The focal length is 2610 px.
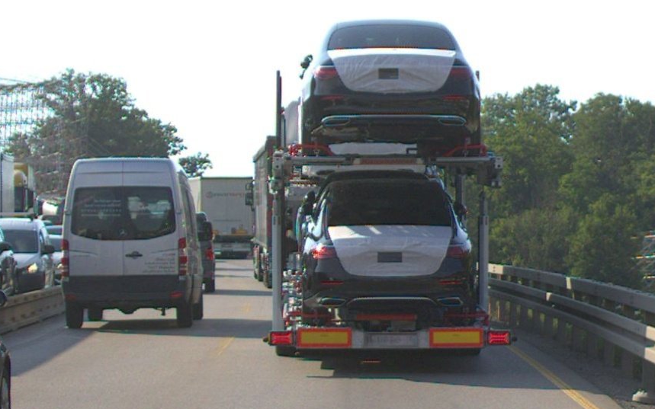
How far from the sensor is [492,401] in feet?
76.3

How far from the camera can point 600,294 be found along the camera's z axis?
1348 inches

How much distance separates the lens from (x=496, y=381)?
26.4m

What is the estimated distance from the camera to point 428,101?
2677 centimetres

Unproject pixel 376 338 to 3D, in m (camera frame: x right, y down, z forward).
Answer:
(0.50, 1.37, 26.89)

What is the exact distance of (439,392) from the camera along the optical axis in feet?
79.8

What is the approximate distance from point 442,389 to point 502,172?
612cm

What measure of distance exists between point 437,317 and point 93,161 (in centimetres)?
1221

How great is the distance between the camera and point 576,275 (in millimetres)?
37216

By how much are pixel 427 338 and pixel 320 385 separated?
1.82m

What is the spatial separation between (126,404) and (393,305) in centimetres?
479

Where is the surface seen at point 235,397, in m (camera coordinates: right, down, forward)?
(-0.84, 1.75, 23.88)

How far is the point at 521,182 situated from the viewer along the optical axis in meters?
28.4

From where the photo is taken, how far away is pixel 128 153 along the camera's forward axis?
3960 centimetres

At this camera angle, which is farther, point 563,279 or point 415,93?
point 563,279

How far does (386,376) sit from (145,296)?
13.1 meters

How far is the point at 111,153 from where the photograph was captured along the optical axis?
39.6 m

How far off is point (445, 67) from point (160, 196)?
523 inches

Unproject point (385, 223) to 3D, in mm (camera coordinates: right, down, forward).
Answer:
(603, 200, 27142)
